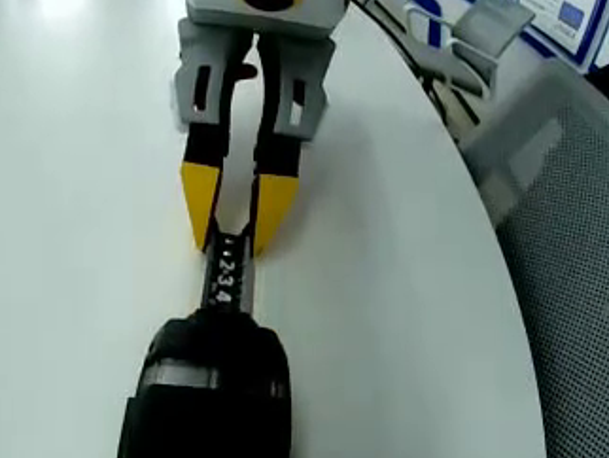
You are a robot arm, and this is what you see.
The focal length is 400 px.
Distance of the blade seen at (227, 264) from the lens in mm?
216 mm
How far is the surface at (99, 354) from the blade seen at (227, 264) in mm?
85 mm
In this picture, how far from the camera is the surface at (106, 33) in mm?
456 mm
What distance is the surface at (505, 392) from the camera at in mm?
218 mm
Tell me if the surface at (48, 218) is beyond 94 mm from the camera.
Yep
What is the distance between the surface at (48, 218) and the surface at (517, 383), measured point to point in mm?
327 mm
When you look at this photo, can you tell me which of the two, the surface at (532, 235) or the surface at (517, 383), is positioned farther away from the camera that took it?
The surface at (532, 235)
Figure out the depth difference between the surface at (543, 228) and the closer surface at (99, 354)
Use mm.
171 mm
